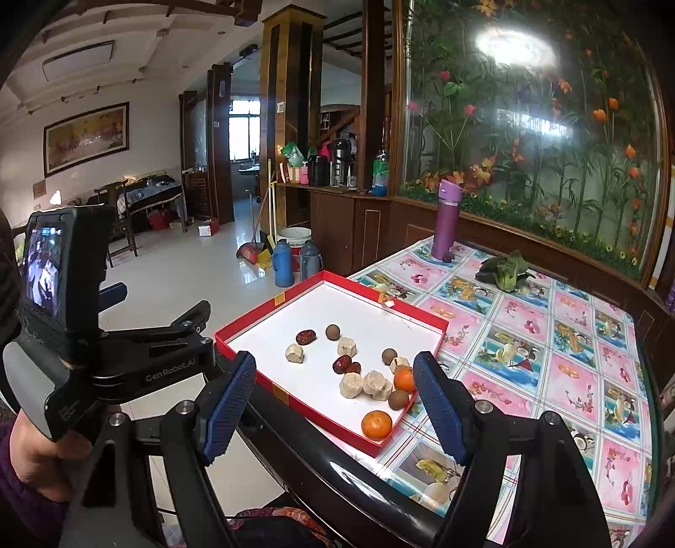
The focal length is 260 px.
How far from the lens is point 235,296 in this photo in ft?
6.022

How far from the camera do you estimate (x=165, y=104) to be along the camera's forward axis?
3077 millimetres

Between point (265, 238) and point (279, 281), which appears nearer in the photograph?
point (279, 281)

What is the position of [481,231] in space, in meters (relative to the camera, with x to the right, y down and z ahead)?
(0.824, -0.304, 1.276)

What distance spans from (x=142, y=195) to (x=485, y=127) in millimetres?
3746

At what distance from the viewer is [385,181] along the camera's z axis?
1577 mm

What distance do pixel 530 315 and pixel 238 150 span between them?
5.515 metres

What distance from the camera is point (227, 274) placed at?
2147 mm

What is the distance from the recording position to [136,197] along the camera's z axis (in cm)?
253.7

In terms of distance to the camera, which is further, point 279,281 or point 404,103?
point 279,281

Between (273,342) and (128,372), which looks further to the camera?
(273,342)

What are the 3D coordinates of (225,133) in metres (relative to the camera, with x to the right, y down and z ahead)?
(-1.533, -2.135, 2.980)

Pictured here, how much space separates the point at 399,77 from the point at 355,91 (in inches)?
146.78

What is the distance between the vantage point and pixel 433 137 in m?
1.334

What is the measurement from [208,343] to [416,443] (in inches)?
9.49

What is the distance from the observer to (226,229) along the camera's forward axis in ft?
10.686

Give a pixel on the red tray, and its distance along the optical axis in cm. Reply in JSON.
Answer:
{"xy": [262, 317], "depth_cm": 40.4}

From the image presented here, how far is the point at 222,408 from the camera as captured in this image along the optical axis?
7.8 centimetres
